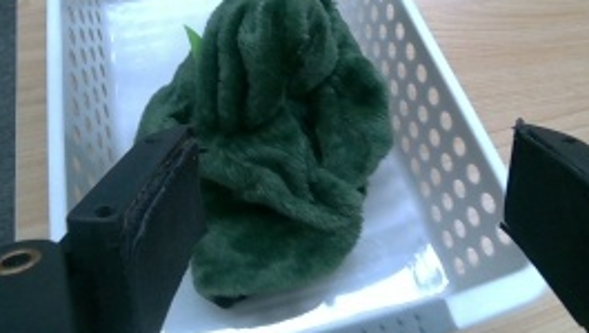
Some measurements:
What is the depth value of the white perforated plastic basket at column 456, row 163? Answer: about 8.7 inches
What is the depth value of the surface at column 216, row 169? Answer: about 7.5 inches
What is the depth value of the surface at column 134, row 180? Answer: about 3.1 inches
What is the depth value of the surface at column 261, row 149? Answer: about 7.6 inches
